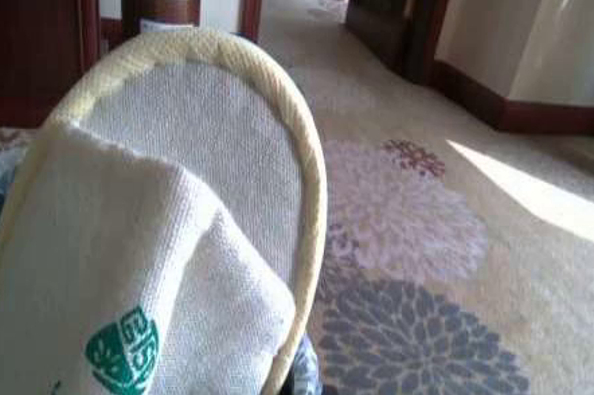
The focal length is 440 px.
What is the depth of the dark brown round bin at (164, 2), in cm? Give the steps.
Physical size ≈ 20.0 cm
Edge pixels: (121, 2), (199, 2)
Apparent size = 199 - 121 = 78 px
Depth = focal length × physical size / apparent size = 440 × 20.0 / 78 = 112.8 cm
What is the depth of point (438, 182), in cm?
125.5
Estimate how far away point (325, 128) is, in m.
1.374
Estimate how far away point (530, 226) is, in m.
1.156
